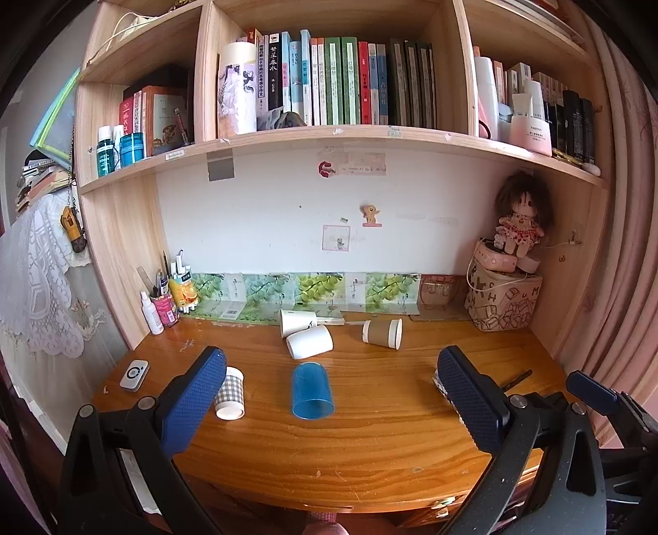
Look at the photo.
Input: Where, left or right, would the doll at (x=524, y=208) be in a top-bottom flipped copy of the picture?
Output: right
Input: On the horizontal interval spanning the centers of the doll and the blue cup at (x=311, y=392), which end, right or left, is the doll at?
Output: right
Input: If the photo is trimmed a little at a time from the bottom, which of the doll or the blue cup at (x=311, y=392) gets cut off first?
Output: the blue cup
